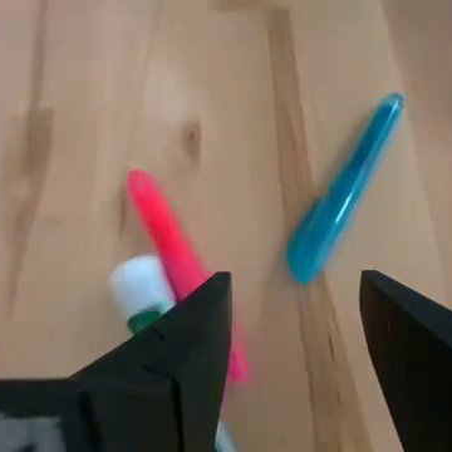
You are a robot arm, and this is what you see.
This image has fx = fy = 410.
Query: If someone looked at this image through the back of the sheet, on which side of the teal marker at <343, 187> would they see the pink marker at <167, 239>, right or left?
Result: Right.
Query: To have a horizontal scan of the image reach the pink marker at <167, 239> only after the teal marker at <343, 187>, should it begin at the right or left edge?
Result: Right.
